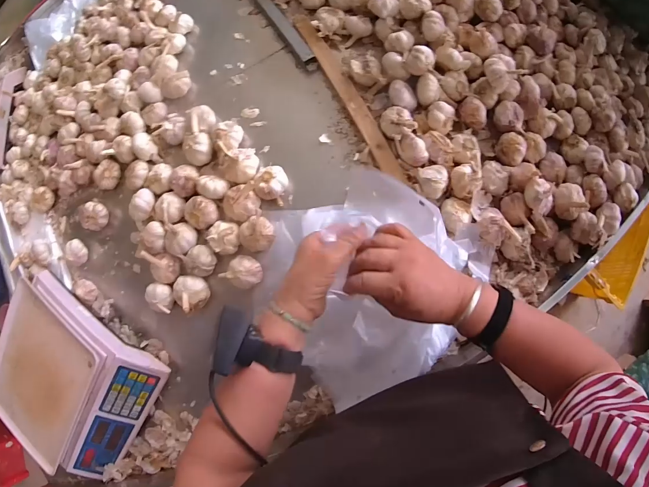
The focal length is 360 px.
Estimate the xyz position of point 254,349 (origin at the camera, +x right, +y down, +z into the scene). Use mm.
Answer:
(-66, 106, 335)

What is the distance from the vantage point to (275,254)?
51.4 cm

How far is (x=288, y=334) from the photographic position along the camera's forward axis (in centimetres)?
35.4

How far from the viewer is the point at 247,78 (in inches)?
22.19

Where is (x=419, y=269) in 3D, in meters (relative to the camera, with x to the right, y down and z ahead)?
(0.093, 0.026, 0.337)

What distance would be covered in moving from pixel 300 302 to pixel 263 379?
8.7cm

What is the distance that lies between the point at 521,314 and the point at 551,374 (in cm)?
7.9

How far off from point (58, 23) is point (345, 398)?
1032 millimetres

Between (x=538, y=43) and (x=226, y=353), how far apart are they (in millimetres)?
683

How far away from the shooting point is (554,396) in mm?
313

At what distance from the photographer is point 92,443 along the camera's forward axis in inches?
18.11

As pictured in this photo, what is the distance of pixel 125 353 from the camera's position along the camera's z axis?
47.2cm

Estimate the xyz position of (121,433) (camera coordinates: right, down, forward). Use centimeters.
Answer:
(-34.1, 35.7, 49.4)

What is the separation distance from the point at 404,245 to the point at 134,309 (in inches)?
18.42

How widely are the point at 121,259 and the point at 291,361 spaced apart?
39.7cm

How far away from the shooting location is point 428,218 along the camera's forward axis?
16.75 inches

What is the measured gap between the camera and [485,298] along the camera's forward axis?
344 mm

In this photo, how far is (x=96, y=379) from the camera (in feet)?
1.441
